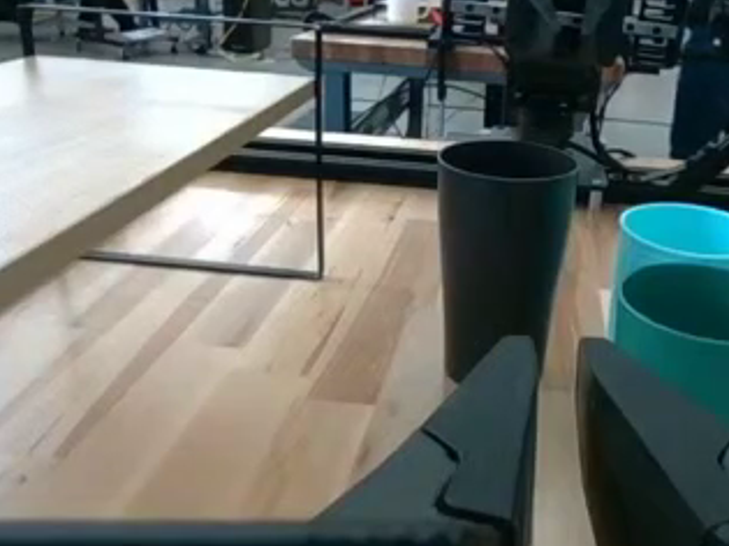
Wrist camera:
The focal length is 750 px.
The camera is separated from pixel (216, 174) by 79 cm.
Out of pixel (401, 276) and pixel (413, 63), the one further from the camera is pixel (413, 63).
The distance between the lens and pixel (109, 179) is 30 cm.
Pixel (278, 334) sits 49 cm from the camera.
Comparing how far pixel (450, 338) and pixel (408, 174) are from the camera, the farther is pixel (408, 174).
